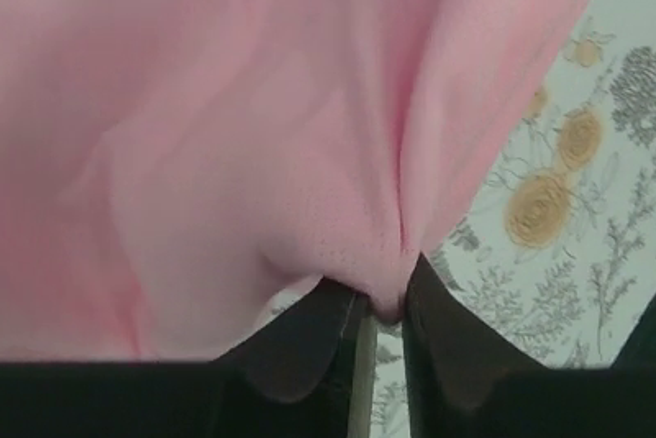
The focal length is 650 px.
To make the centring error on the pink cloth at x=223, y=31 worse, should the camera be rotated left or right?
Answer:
right
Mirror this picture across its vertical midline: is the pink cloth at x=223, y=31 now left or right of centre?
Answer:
right
